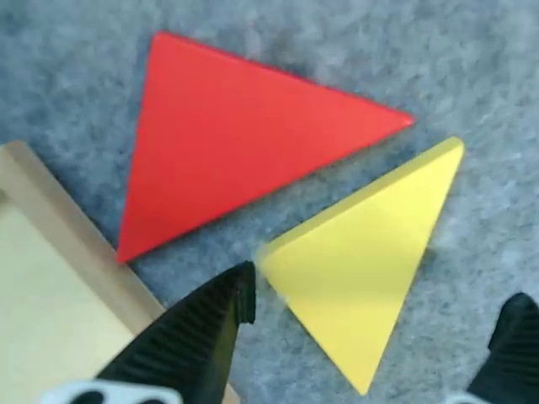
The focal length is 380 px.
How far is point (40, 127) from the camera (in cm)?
10.8
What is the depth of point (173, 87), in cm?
9.5
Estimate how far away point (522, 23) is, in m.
0.10
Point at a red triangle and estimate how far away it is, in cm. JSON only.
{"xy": [228, 139], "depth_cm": 9.9}
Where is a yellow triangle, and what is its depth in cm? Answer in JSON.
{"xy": [366, 261], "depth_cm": 11.2}
